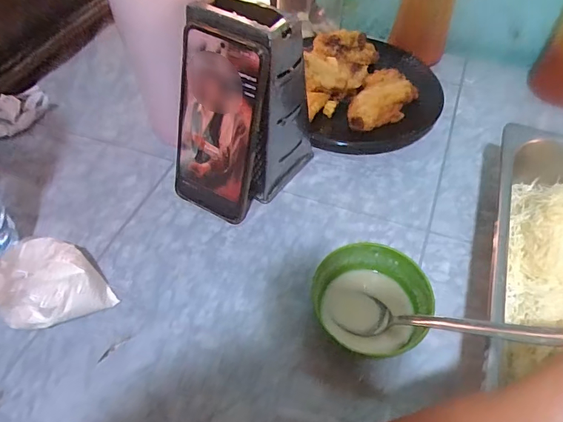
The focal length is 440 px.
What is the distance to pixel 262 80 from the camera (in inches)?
13.64

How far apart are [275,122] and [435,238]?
19.0cm

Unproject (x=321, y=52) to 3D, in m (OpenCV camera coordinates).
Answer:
(0.049, -0.195, 0.537)

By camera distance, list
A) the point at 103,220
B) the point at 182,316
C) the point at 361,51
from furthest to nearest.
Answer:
1. the point at 361,51
2. the point at 103,220
3. the point at 182,316

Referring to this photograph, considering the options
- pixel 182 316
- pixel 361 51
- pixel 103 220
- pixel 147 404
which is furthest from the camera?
pixel 361 51

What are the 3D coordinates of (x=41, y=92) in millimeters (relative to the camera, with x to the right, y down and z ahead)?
(-271, -135, 517)

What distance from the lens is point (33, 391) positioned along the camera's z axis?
33.2 cm

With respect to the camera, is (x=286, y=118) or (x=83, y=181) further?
(x=83, y=181)

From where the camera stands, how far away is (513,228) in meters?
0.39

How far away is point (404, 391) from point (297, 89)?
0.891ft

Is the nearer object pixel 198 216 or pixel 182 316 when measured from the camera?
pixel 182 316

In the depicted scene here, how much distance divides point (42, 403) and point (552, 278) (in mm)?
410

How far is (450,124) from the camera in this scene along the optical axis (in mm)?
516

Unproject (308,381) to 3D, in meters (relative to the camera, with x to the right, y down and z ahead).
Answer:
(0.021, 0.129, 0.330)

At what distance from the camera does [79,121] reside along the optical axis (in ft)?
1.66

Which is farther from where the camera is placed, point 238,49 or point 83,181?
point 83,181

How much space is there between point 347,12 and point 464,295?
1.485ft

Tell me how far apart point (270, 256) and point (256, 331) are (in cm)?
7.2

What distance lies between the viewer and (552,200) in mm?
372

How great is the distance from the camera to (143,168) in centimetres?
47.0

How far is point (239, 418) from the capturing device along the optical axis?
31.3cm

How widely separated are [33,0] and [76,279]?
368 millimetres

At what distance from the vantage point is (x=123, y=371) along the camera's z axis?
33.8cm
